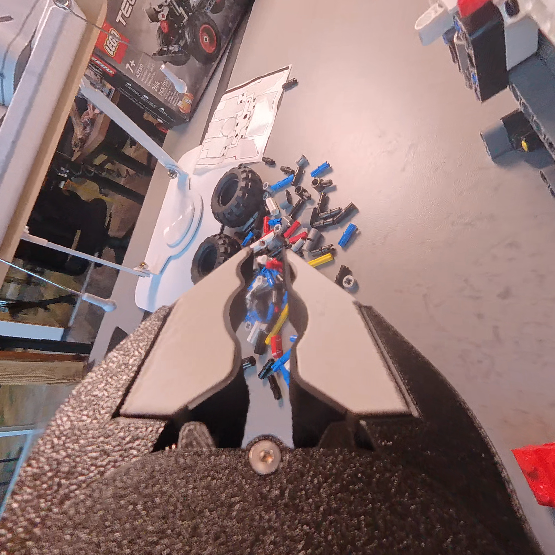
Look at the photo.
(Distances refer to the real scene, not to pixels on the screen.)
What's the as-the-crow-flies distance from pixel (x=252, y=193) to pixel (x=236, y=291)? Roughly is fine. Say it as you would aloud.
six inches
How far do you reckon pixel (x=527, y=316) is from pixel (x=89, y=144)? Roughly is fine. Say it as you would aloud.
seventy-five inches
Report the depth value at pixel (x=24, y=410). Roughly is fine. Say it as you would aloud.
one hundred thirty-eight inches
Tell me the distance between the camera and pixel (x=527, y=316). Roughly is fine. Say it as you would aloud.
four inches
Depth to pixel (x=252, y=193), please. Roughly is fine. Say it as you would aloud.
nine inches
Compare the depth of pixel (x=89, y=144) and pixel (x=503, y=68). Which is farther?
pixel (x=89, y=144)
the depth at pixel (x=236, y=291)? Roughly is fine. Say it as you would aloud.
four inches
how about pixel (x=61, y=370), is it farther than 30 inches from the camera
yes
